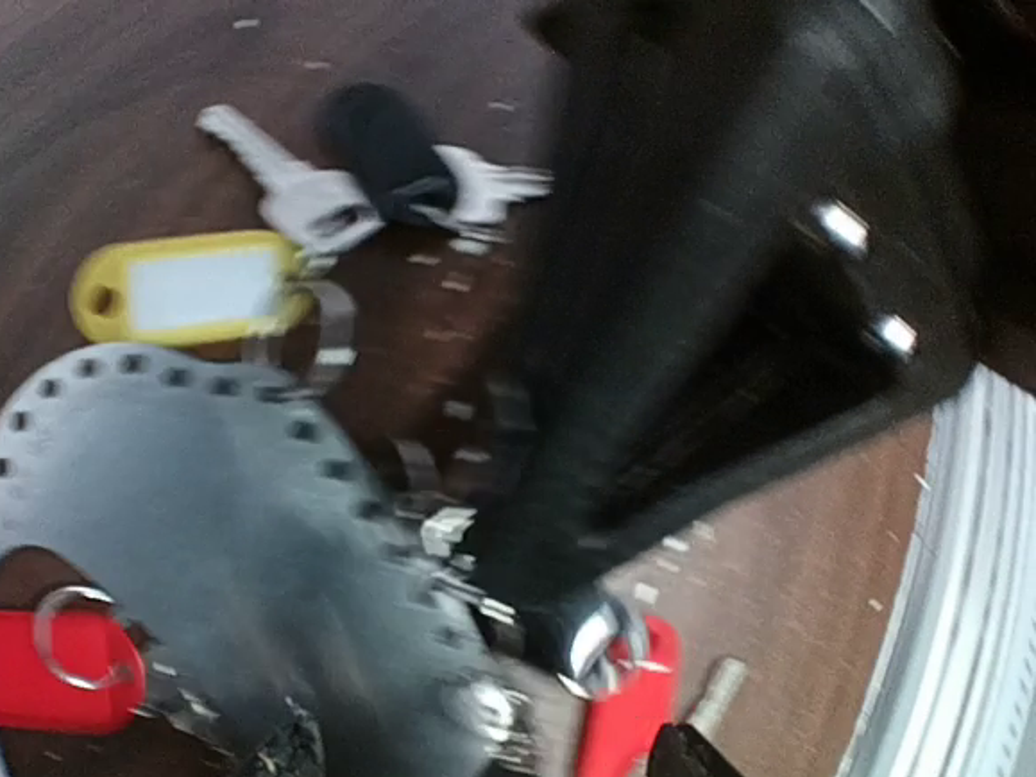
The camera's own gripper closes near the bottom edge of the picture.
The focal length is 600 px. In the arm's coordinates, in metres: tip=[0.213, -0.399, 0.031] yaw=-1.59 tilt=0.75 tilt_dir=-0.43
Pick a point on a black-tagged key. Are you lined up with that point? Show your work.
Black-tagged key: pixel (382, 142)
Where the gripper would land, going straight down: (452, 731)
Error right in the picture ~ -0.021 m
Error up in the picture ~ 0.131 m
Picture right, in the arm's axes = (cos(yaw), sin(yaw)) = (cos(-1.59), sin(-1.59)) = (-0.019, -1.000)
Picture up, in the arm's axes = (-sin(yaw), cos(yaw)) = (1.000, -0.019)
Move = error right * picture right + error up * picture up = -0.021 * (-0.019, -1.000) + 0.131 * (1.000, -0.019) = (0.131, 0.019) m
New position = tip + move = (0.213, -0.399) + (0.131, 0.019) = (0.344, -0.380) m
Length of the move = sqrt(0.131**2 + 0.019**2) = 0.132 m
Lined up (within 0.02 m)? 0.132 >= 0.02, so no
